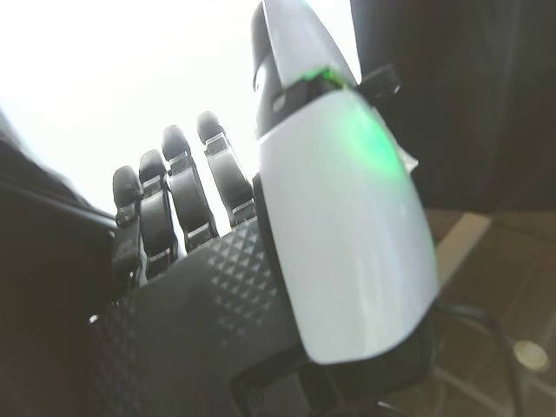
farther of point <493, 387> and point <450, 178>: Point <493, 387>.
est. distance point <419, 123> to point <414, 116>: 2.2 centimeters.
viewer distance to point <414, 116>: 61.5 centimeters.
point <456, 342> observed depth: 167.5 centimeters.
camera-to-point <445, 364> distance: 161.9 centimeters.
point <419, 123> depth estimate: 62.7 centimeters.
